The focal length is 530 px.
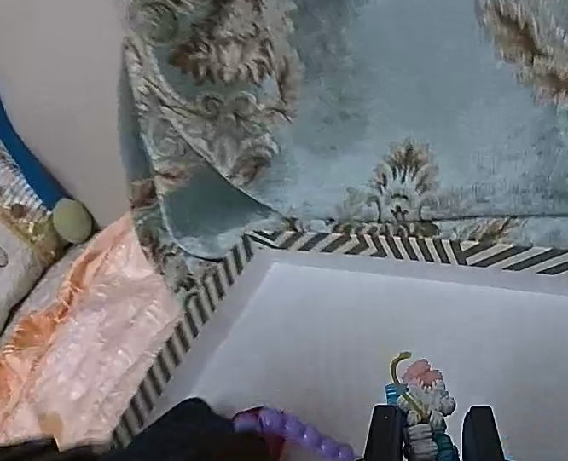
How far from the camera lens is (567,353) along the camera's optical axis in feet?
0.738

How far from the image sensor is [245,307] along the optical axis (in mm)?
396

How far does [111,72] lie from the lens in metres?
0.568

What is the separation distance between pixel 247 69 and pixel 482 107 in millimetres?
199

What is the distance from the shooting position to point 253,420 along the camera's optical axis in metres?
0.273

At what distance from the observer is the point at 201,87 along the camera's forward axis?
40.3 centimetres

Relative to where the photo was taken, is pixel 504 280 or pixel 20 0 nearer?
pixel 504 280

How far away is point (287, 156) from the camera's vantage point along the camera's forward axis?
1.356 feet

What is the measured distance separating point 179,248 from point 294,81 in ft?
0.676

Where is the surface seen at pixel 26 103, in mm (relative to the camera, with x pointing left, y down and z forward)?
(411, -201, 739)

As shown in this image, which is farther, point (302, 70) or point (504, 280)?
point (302, 70)

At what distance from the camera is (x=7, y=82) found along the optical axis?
0.745 meters

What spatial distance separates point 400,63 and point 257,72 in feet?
0.442

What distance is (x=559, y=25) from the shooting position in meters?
0.227

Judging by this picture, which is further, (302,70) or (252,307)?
(252,307)

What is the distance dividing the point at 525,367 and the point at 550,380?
16 millimetres

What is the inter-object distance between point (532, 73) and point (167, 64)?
266mm

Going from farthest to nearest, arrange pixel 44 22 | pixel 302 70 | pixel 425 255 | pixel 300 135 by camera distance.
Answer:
1. pixel 44 22
2. pixel 300 135
3. pixel 302 70
4. pixel 425 255

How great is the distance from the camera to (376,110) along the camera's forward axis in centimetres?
33.3

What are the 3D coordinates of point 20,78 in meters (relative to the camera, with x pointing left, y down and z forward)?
(0.412, -0.234, 0.711)

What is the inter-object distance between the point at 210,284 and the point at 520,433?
245 millimetres

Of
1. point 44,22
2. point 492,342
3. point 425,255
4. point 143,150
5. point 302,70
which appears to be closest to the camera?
point 492,342

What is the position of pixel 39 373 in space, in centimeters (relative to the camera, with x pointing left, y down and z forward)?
(27.3, 14.1, 51.4)
